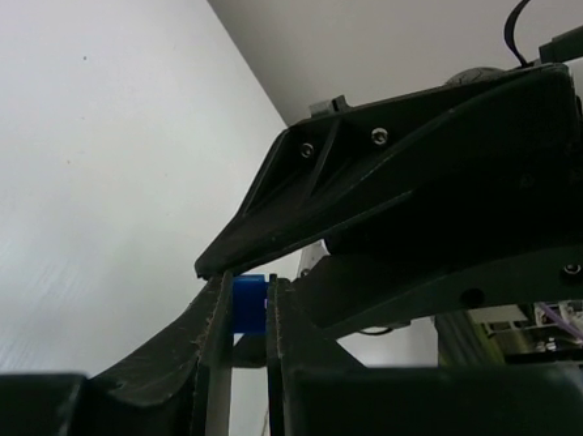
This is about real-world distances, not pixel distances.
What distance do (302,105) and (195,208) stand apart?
0.364 meters

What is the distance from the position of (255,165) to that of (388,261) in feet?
1.652

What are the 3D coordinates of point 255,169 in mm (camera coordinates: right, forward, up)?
(-48, 678, 65)

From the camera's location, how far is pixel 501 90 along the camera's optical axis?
0.155m

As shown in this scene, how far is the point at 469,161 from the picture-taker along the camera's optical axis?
0.531 feet

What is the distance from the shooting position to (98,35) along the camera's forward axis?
18.80 inches

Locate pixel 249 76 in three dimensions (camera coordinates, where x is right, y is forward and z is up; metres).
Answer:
(-0.060, 0.723, 0.200)

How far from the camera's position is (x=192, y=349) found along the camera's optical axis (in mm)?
90

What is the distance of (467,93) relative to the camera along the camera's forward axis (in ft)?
0.550

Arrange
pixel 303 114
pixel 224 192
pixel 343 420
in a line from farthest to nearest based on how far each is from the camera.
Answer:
pixel 303 114
pixel 224 192
pixel 343 420

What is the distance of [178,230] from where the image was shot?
1.688 feet

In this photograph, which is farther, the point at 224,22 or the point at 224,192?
the point at 224,22

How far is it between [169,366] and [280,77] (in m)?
0.769

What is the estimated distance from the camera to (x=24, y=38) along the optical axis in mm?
402

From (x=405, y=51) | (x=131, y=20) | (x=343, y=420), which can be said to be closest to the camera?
(x=343, y=420)

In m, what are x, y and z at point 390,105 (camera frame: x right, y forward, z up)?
(0.034, 0.180, 0.039)

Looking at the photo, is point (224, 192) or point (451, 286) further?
point (224, 192)

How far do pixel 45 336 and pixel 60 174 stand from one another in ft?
0.421

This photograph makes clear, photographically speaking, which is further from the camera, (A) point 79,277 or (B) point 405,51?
(B) point 405,51

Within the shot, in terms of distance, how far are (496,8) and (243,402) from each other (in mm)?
593

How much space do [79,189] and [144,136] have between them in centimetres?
10.7

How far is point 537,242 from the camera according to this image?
17.3 cm

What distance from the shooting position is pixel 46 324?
14.26 inches
